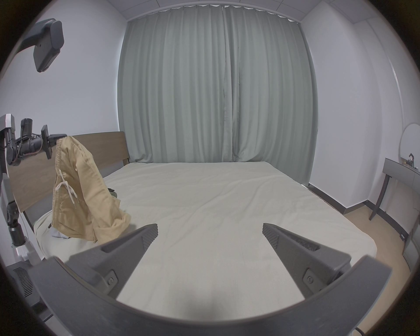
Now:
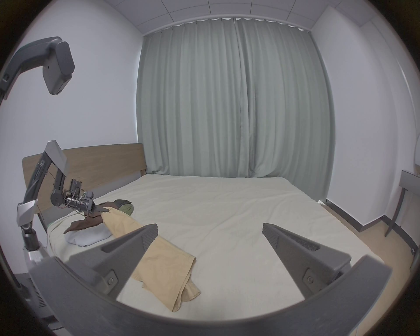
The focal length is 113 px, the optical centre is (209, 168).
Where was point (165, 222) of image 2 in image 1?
[149, 206]
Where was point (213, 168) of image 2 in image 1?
[197, 154]
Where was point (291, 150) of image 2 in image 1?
[274, 136]
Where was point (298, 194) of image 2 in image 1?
[281, 176]
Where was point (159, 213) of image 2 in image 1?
[142, 198]
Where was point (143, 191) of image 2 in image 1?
[126, 179]
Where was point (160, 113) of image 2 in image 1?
[142, 99]
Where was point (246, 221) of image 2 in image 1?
[230, 200]
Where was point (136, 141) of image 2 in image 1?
[118, 129]
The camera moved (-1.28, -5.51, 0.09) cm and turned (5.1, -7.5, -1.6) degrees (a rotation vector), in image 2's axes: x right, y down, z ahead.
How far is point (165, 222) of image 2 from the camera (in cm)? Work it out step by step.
Match in image 1: (149, 206)
Lens distortion: too large to triangulate
Depth ≈ 59.6 cm
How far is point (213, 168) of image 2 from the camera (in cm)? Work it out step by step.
Match in image 1: (197, 154)
Lens distortion: small
Corrected for the turn = (197, 154) rotated by (-5.1, 7.5, 1.6) degrees = (212, 164)
Shift in y = 164 − 168 = -4 px, too small to triangulate
Depth ≈ 149.6 cm
